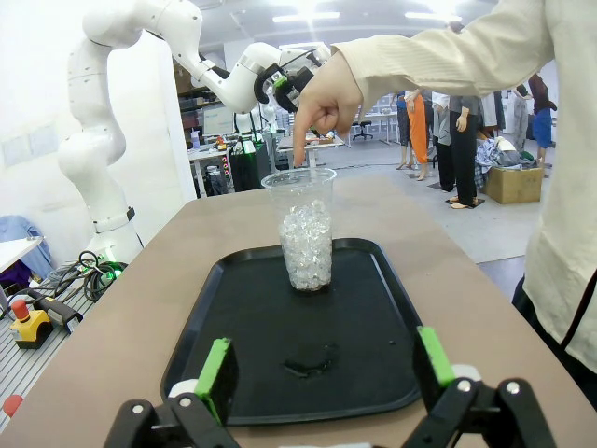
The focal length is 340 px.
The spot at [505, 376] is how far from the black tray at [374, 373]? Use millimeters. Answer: ~118 millimeters
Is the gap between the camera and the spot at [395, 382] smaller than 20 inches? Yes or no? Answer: yes
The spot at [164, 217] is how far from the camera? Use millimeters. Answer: ~1955 millimeters
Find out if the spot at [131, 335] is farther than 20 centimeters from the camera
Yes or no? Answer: yes
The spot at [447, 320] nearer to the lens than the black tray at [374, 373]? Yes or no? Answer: no
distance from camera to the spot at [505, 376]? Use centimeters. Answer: ~23.3 centimeters
